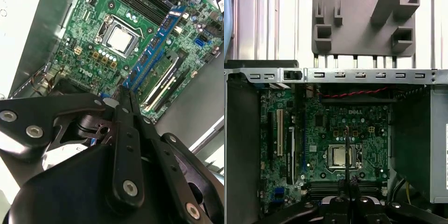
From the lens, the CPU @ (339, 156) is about 35.0cm away.
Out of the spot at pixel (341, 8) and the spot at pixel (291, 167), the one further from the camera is the spot at pixel (341, 8).
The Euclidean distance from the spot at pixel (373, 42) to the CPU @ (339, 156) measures 23.4cm.
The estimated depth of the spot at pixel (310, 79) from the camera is 19.9cm.
